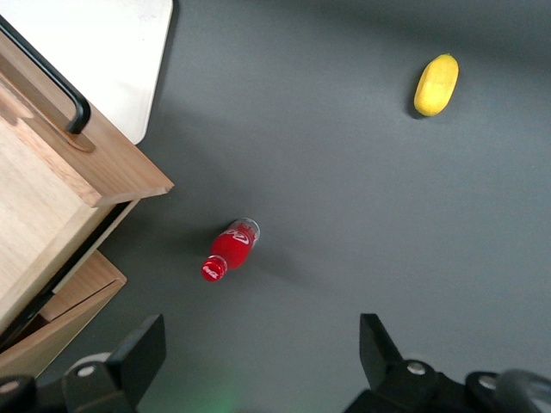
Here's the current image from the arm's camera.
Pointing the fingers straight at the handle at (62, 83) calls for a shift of 16.9 centimeters to the left and 13.9 centimeters up.
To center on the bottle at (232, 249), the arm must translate left.
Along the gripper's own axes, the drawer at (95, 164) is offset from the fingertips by 14.4 centimeters to the left, 7.2 centimeters up and 12.8 centimeters forward.
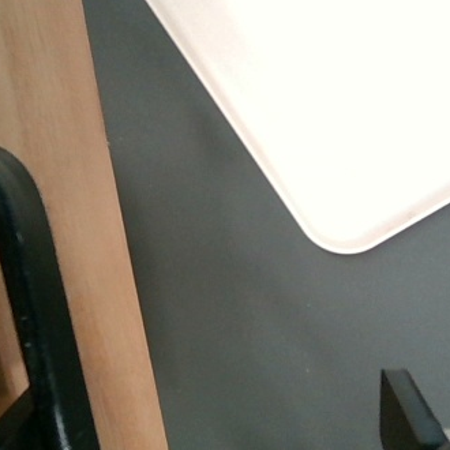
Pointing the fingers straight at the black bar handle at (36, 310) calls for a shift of 3.8 centimeters to the left and 3.4 centimeters up.
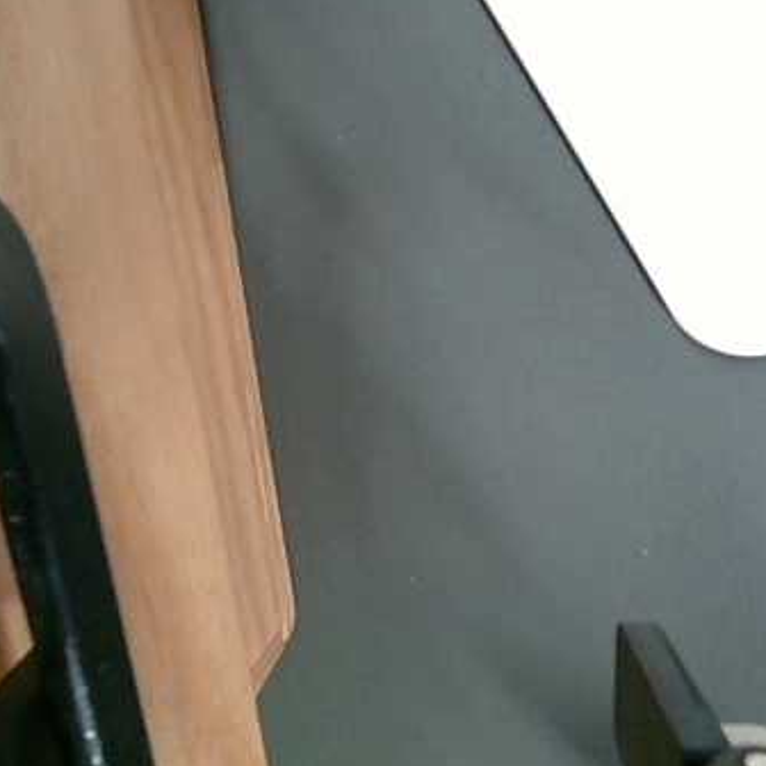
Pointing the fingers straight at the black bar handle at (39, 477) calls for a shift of 3.7 centimeters to the left and 4.0 centimeters up.
